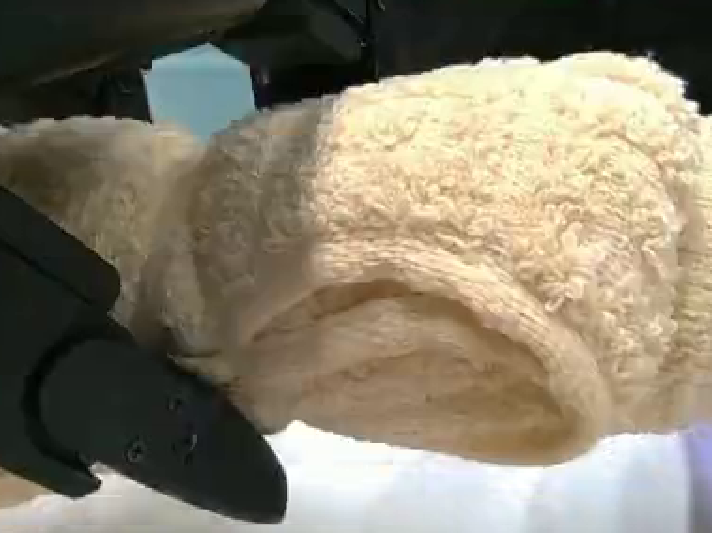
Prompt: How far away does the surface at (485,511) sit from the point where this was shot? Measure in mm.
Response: 194 millimeters

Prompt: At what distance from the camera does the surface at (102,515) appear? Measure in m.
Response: 0.199 meters

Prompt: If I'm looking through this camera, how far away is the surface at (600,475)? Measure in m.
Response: 0.204 meters

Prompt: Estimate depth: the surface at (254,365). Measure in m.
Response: 0.108 meters

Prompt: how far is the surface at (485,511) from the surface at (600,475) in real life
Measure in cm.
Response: 3.3 centimeters

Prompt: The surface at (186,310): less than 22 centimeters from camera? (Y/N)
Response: Y

